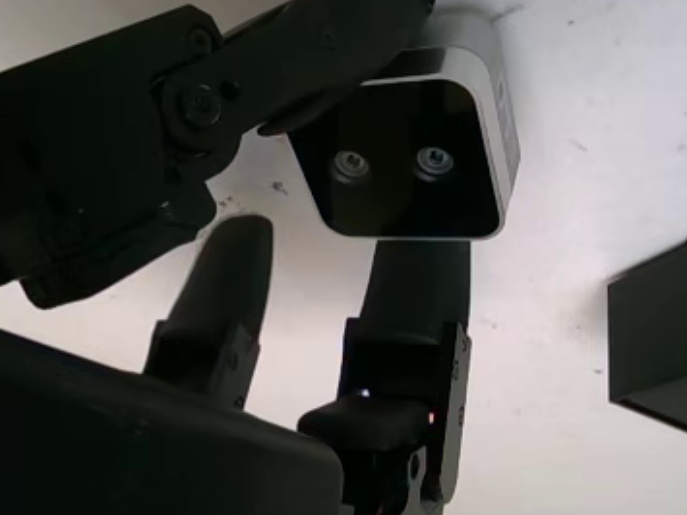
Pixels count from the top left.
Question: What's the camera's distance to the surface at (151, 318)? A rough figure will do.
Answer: The surface at (151, 318) sits about 31 cm away.

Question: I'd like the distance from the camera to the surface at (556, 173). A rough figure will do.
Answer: 19 cm.

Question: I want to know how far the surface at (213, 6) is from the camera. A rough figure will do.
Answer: About 16 cm.

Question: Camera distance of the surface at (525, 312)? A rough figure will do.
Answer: 26 cm.

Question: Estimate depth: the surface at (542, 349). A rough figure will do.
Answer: Close to 28 cm.

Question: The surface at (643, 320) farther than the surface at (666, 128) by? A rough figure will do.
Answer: The surface at (643, 320) is 3 cm farther back.

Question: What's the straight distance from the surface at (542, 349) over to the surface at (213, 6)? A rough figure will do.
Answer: I get 18 cm.

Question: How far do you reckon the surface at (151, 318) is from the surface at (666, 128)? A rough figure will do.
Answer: The distance is about 21 cm.

